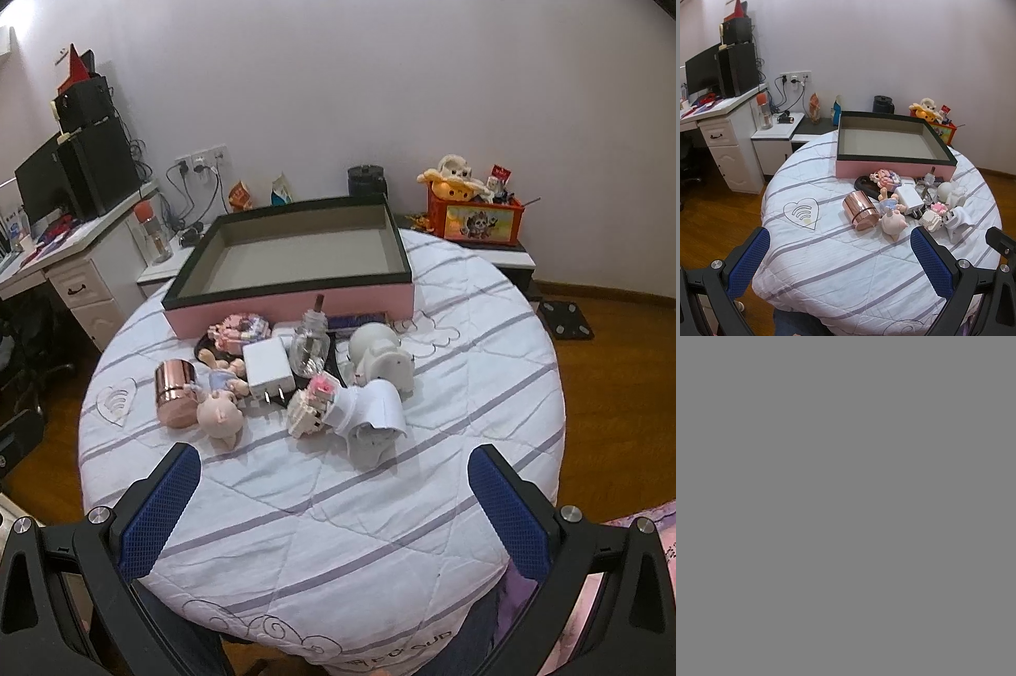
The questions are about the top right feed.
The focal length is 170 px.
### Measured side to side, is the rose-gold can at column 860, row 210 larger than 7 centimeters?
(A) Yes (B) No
(B) No

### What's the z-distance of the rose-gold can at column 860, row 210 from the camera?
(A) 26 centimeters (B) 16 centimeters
(A) 26 centimeters

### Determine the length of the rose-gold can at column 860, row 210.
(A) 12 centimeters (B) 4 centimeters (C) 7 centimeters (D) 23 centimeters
(C) 7 centimeters

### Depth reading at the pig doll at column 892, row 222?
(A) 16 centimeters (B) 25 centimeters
(B) 25 centimeters

